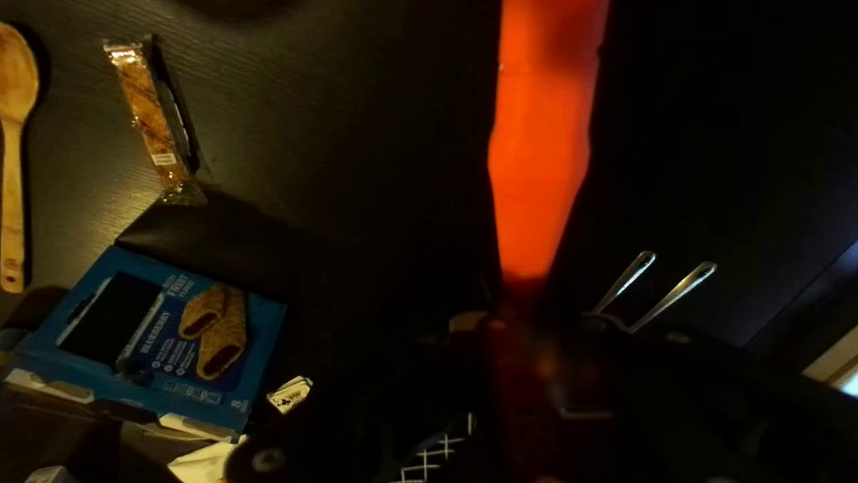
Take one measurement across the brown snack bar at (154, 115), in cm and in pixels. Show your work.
Actual size ≈ 15.2 cm
Opposite edges: (126, 42), (188, 204)
Apparent size = √((188 − 126)² + (204 − 42)²) = 173 px
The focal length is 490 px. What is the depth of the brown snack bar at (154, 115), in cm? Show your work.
Distance from the camera = focal length × actual size ÷ apparent size = 490 × 15.2 ÷ 173 = 43.1 cm
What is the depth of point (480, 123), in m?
0.47
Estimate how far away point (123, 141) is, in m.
0.48
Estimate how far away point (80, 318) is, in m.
0.47
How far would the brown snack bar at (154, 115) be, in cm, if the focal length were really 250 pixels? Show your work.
Distance from the camera = focal length × actual size ÷ apparent size = 250 × 15.2 ÷ 173 = 22.0 cm
